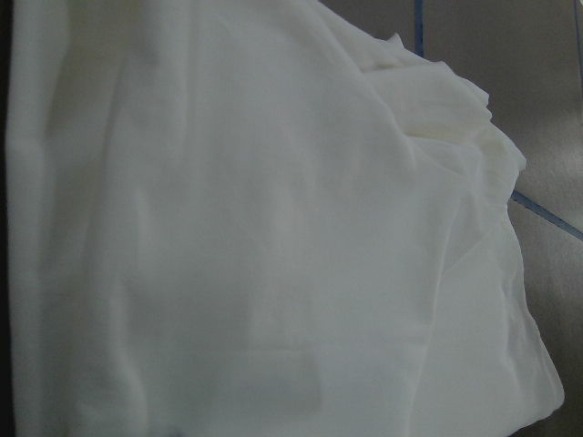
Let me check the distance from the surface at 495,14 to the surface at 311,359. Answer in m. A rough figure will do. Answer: About 0.40 m, straight-line.
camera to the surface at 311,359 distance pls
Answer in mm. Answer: Around 191 mm.
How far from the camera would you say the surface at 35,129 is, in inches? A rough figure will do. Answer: About 5 in from the camera.
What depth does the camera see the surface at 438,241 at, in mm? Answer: The surface at 438,241 sits about 270 mm away.
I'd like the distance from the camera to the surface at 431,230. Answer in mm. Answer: Its depth is about 268 mm.
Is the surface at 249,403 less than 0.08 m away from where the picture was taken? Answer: no
